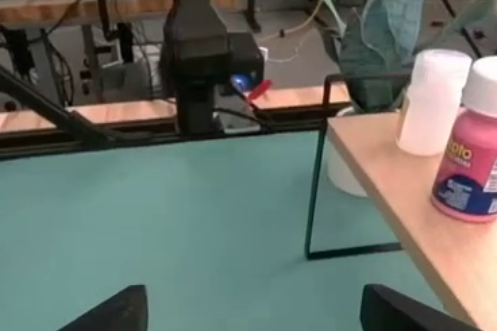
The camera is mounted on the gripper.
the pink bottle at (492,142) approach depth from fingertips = 114 mm.
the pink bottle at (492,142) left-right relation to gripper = Right.
